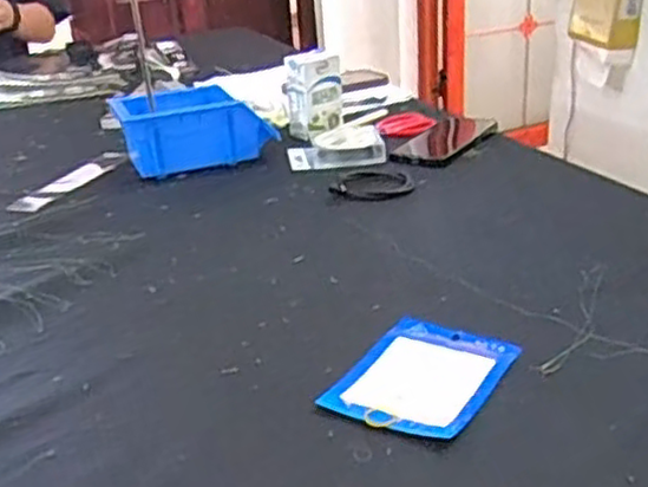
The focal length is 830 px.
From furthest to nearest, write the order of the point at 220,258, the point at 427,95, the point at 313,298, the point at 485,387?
the point at 427,95
the point at 220,258
the point at 313,298
the point at 485,387

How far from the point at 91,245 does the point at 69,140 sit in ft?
1.199

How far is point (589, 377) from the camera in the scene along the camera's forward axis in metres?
0.570

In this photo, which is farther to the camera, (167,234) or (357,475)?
(167,234)

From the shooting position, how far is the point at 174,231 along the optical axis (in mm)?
846

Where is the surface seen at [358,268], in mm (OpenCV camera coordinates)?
(31, 23, 743)

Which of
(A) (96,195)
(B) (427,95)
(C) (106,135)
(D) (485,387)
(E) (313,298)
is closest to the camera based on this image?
(D) (485,387)

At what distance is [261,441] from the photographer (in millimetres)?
520

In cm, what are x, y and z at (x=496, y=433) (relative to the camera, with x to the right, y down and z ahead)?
(10.9, 11.9, 51.8)

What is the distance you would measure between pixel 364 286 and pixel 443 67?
6.698 ft

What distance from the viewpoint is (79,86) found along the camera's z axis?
4.559 feet

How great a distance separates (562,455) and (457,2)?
2.285m

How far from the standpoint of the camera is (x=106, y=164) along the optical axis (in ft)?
3.396

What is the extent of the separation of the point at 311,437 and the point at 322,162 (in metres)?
0.528

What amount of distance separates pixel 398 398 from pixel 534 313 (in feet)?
0.528

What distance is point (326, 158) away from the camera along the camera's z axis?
1010 mm

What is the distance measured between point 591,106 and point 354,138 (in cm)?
100.0

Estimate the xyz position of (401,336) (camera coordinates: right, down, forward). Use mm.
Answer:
(58, 69, 618)

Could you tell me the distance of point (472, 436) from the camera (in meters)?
0.516

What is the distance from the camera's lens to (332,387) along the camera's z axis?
0.574m

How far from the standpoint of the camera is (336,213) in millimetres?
844

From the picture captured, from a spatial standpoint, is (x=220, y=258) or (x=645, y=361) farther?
(x=220, y=258)
